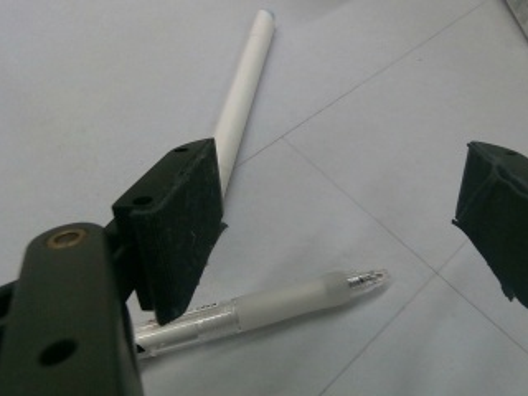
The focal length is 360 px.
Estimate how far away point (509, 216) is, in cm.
8.5
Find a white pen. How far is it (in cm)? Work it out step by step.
Position in the image: (243, 91)
Edge pixels: (226, 97), (251, 105)
Span in pixels = √((251 − 226)² + (105 − 97)²) = 26 px
Real span ≈ 1.3 cm
Depth = focal length × real span / span in pixels = 360 × 1.3 / 26 = 18.0 cm
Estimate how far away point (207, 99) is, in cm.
18.7
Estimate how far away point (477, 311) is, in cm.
12.8
